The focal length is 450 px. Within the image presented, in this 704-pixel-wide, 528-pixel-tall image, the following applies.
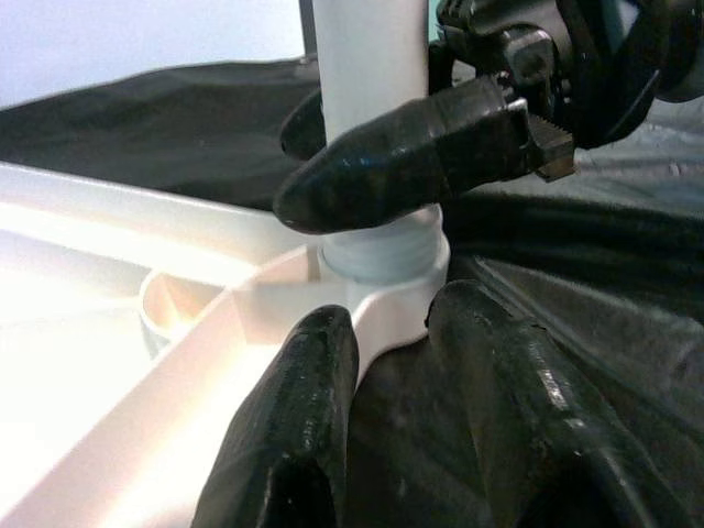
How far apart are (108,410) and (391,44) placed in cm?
11.2

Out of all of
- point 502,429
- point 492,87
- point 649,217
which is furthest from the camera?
point 649,217

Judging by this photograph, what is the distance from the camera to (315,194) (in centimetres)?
12.0

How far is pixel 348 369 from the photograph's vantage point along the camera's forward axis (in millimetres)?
82

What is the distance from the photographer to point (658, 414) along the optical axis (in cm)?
13.6

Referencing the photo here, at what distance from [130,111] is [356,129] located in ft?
1.177

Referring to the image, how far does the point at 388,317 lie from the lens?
0.152 metres

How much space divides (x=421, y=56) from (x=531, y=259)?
112 millimetres

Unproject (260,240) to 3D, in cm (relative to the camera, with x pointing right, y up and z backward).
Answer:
(-4.0, 1.0, -18.3)

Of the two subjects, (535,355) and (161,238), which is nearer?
(535,355)

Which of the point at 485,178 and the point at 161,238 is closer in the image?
the point at 485,178

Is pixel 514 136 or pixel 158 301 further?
pixel 158 301

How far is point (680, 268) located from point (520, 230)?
0.067m

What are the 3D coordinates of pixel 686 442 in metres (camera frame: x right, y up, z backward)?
(0.095, -0.051, -0.128)

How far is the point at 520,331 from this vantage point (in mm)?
72

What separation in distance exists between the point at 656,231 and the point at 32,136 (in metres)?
0.455

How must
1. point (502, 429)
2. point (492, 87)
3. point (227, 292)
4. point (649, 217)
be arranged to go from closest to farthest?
point (502, 429) → point (492, 87) → point (227, 292) → point (649, 217)

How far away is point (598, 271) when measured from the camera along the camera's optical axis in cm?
18.9

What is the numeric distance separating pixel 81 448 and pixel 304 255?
0.271 ft

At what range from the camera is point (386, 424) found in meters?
0.140

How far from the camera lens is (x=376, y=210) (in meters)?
0.118

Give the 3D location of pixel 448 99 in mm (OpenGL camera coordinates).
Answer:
(23, 41, -110)

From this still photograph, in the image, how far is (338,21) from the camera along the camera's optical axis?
0.112 metres
